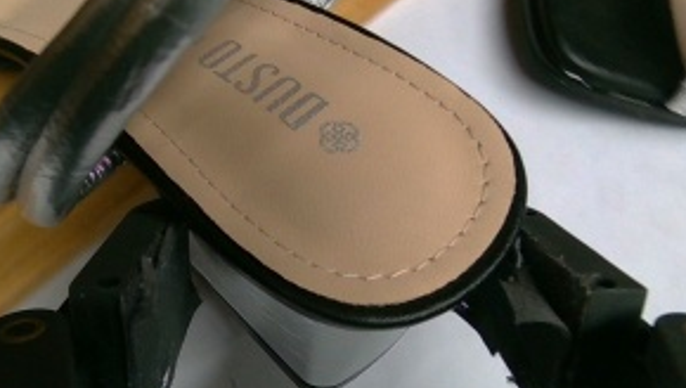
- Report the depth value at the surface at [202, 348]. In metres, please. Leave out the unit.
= 0.134
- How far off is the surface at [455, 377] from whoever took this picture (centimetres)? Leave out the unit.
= 14.5
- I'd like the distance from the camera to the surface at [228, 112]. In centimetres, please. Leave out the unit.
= 9.1
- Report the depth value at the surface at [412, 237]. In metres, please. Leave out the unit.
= 0.079
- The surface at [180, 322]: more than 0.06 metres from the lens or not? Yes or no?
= yes
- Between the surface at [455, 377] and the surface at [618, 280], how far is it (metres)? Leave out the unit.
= 0.081
